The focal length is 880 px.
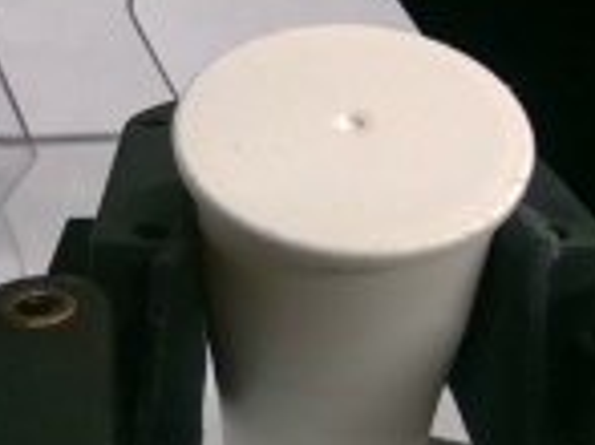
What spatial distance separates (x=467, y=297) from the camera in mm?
87

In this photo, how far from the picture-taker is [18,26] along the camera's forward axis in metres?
0.225

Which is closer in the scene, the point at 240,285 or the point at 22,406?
the point at 22,406

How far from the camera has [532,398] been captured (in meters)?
0.085

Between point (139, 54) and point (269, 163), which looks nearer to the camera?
point (269, 163)

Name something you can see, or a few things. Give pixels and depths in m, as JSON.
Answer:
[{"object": "white tube", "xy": [346, 293], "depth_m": 0.079}]

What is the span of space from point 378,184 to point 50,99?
16.8cm

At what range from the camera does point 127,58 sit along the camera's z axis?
8.81 inches

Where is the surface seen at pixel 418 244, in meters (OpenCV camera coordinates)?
(0.010, 0.002, 0.076)

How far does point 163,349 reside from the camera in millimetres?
80

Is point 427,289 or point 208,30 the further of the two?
point 208,30

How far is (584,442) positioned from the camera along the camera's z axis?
83mm

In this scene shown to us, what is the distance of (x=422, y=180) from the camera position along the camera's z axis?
8.1 cm

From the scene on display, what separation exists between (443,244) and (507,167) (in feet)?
0.038

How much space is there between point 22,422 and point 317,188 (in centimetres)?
3.3

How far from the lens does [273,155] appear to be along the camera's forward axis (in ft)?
0.269

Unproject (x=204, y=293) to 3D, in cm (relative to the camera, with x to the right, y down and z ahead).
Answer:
(-0.9, 0.7, 8.7)
